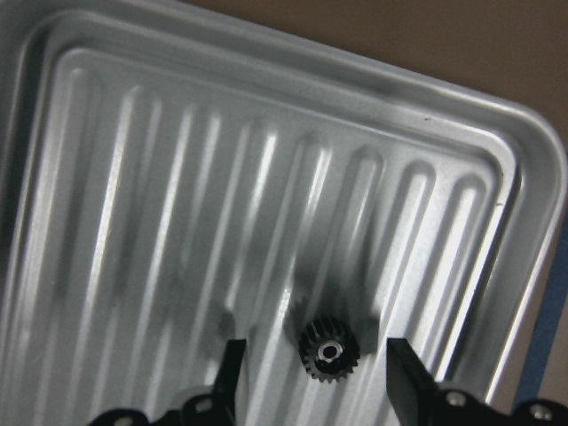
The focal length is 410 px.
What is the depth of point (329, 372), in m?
0.149
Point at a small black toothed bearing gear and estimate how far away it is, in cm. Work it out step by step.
Position in the image: (330, 354)
Edge pixels: (315, 319), (340, 376)
Size in pixels = √((340 − 315)² + (376 − 319)²) = 62 px
True size ≈ 2.2 cm
Depth = focal length × true size / size in pixels = 410 × 2.2 / 62 = 14.5 cm
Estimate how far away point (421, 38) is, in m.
0.144
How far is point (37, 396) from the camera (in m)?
0.155
